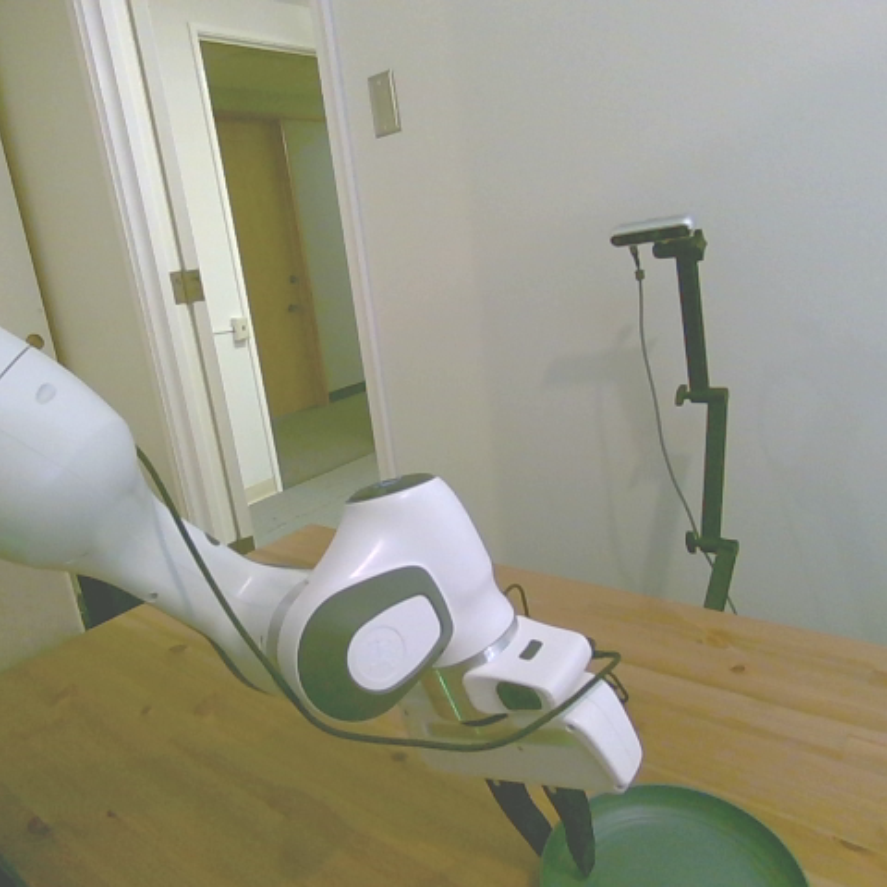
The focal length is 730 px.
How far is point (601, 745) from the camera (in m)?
0.484
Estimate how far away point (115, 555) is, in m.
0.462
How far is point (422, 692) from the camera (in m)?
0.595
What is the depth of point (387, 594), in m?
0.460
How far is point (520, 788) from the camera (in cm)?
58.5
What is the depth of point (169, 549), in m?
0.503
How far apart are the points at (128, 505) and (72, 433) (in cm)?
7.1
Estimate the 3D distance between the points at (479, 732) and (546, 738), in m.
0.062
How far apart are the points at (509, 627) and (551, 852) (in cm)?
21.8
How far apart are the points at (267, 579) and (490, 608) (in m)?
0.168
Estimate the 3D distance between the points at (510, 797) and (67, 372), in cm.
45.6
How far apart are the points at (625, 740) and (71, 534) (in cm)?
37.8
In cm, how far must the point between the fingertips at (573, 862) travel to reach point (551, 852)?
1.9
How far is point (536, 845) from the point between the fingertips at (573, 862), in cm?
3.2
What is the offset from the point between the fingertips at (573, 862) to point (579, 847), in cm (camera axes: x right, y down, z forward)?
-0.2, -2.8, -2.8
